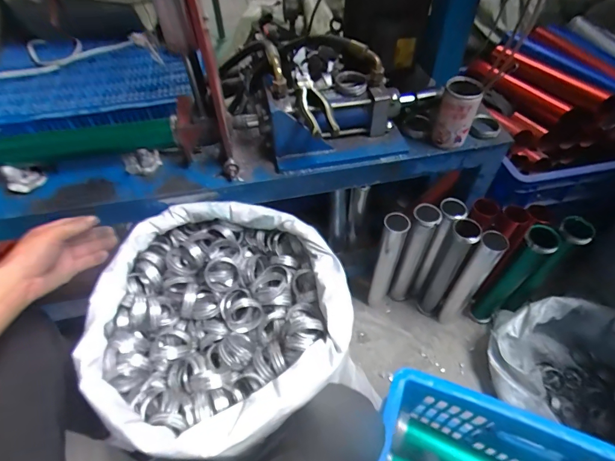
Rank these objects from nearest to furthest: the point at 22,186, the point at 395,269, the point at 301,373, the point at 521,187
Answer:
the point at 301,373, the point at 22,186, the point at 521,187, the point at 395,269

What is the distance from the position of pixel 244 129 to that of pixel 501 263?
67.3 centimetres

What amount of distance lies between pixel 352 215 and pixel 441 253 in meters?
0.256

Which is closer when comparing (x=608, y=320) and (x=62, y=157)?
(x=62, y=157)

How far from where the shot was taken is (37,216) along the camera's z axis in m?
0.624

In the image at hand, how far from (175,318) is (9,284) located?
225 millimetres

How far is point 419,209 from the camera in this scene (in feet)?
2.559

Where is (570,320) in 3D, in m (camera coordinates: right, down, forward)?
(0.695, 0.238, 0.944)

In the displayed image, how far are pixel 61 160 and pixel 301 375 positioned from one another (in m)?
0.567

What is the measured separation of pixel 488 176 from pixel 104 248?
0.731 meters

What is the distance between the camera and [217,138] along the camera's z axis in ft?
2.079

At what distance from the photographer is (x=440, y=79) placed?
2.257ft

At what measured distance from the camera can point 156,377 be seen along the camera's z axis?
54.9 centimetres

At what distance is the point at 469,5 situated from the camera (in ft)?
1.953

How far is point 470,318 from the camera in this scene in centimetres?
99.4

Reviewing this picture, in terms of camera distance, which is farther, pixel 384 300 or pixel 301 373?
pixel 384 300

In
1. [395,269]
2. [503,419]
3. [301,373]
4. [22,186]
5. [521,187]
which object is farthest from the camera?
[395,269]

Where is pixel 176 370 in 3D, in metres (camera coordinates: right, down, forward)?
(-0.206, 0.219, 0.558)

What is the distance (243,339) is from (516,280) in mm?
647

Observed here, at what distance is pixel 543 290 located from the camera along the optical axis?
40.68 inches

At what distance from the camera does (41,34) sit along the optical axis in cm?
130.4

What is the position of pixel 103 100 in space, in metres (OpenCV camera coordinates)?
(-0.619, -0.394, 1.083)

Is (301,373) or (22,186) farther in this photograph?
(22,186)
